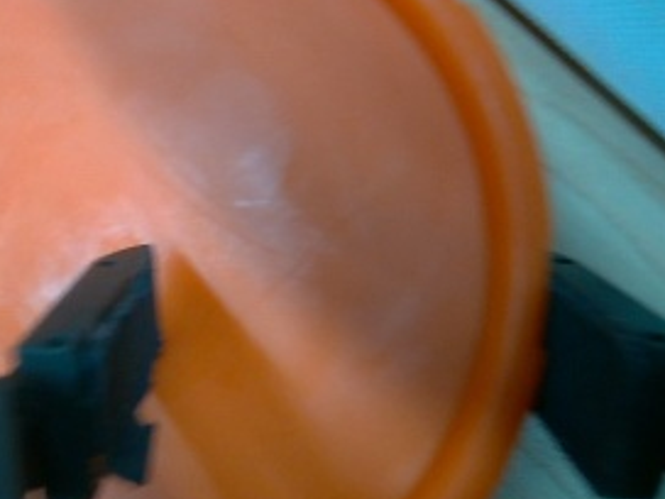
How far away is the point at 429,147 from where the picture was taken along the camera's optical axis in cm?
9.1

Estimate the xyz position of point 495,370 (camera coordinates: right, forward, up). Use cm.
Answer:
(2.4, 8.1, -1.8)

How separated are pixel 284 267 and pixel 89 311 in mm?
33

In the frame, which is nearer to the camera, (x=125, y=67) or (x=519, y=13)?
(x=125, y=67)

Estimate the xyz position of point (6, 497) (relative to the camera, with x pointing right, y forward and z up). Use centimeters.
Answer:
(-3.0, 4.6, -2.3)

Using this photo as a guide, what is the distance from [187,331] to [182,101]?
0.041 m

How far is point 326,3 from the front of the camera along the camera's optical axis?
0.095 m

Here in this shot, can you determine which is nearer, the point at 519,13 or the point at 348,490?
the point at 348,490

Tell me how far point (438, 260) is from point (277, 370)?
1.25 inches

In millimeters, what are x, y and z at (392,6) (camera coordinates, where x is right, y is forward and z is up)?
(10, 94, 43)

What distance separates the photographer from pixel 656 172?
0.119 meters

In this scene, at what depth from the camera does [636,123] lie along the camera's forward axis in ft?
0.398

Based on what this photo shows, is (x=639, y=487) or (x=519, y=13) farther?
(x=519, y=13)

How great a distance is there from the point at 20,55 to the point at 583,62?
4.47 inches

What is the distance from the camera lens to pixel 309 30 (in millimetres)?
95

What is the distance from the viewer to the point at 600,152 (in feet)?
0.393

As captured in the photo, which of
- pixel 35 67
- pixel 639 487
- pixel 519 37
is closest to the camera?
pixel 639 487

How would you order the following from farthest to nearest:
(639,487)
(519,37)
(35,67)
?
(519,37) > (35,67) > (639,487)

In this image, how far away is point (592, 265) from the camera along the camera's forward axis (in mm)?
115

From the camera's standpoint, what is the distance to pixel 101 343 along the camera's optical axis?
0.063 metres

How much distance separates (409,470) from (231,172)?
0.056 metres

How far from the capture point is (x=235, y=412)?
0.086 metres

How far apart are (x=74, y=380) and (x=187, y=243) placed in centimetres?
3.5
